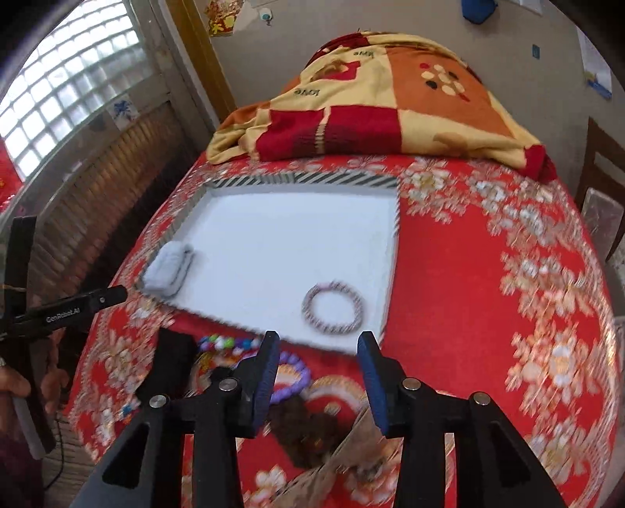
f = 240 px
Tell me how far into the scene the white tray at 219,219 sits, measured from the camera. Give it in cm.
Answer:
35.9 centimeters
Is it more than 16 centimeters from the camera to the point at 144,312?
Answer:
Yes
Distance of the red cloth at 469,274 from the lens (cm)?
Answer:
22.6 centimeters
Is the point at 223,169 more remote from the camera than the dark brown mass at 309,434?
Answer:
Yes
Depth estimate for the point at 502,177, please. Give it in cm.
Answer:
29.5 centimeters
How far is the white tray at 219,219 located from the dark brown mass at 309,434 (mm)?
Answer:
329 millimeters
